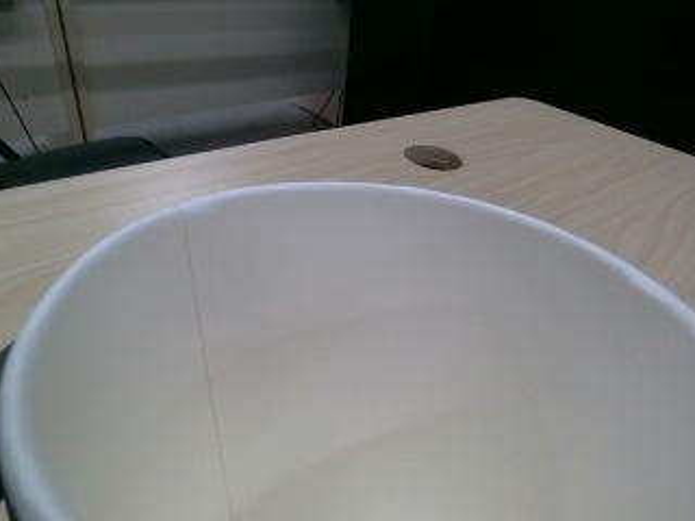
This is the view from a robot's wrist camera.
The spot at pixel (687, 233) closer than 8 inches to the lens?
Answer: Nope
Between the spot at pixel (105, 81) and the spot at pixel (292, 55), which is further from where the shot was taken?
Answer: The spot at pixel (292, 55)
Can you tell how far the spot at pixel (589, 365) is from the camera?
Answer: Approximately 3.5 inches
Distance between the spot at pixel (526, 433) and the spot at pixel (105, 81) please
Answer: Approximately 59.0 inches
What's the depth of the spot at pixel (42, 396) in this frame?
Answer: Approximately 2.2 inches
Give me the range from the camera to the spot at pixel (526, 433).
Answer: Approximately 3.8 inches
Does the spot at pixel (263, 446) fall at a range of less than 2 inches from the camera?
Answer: Nope
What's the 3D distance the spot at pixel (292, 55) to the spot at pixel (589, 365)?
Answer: Approximately 68.5 inches
